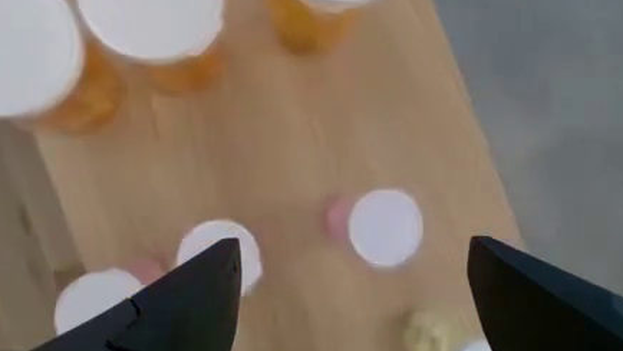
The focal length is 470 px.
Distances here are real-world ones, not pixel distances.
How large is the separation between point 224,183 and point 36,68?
0.09m

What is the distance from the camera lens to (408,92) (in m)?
0.23

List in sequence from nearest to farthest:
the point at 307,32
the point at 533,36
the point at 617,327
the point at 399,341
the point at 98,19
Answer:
the point at 617,327 < the point at 98,19 < the point at 307,32 < the point at 399,341 < the point at 533,36

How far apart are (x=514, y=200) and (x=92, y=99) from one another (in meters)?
1.31

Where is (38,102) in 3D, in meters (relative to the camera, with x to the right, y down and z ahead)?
(-0.085, -0.022, 0.144)

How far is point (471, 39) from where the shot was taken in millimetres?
1295

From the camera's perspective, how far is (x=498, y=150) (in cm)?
129.9

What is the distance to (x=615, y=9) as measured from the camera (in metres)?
1.37

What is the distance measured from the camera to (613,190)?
1.35 metres

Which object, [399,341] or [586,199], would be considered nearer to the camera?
[399,341]

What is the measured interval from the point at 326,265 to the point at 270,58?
0.329ft

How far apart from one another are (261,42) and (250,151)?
51 mm

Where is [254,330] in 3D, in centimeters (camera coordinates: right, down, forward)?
(-2.6, 7.0, 21.2)

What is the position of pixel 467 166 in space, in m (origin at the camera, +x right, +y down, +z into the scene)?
(0.077, -0.005, 0.230)

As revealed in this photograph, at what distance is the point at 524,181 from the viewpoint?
4.292 ft

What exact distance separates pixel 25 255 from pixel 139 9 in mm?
262

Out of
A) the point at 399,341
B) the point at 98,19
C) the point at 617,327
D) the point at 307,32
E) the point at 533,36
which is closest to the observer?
the point at 617,327

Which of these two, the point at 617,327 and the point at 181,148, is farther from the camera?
the point at 181,148

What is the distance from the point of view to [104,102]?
180 millimetres

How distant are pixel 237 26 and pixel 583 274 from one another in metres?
1.43

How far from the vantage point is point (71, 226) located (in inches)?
8.03

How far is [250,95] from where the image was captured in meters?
0.22

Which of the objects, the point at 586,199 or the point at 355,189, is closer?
the point at 355,189
